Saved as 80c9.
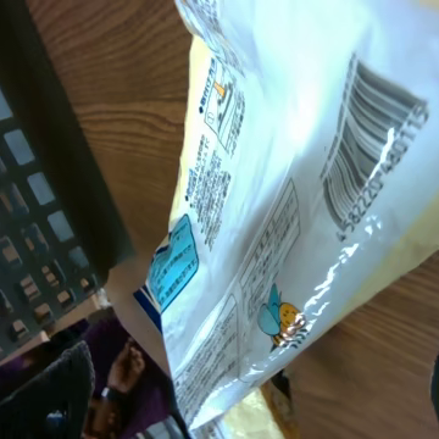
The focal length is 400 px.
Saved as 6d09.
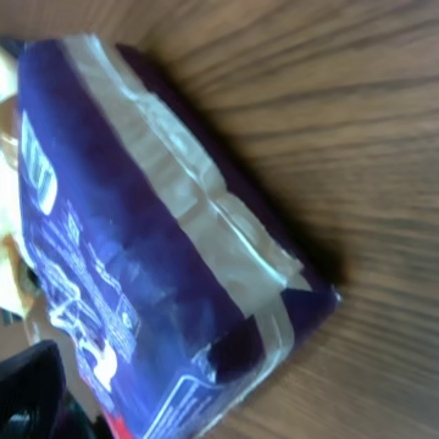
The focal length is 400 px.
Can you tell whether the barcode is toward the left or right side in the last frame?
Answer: Left
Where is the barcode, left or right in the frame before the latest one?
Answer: Right
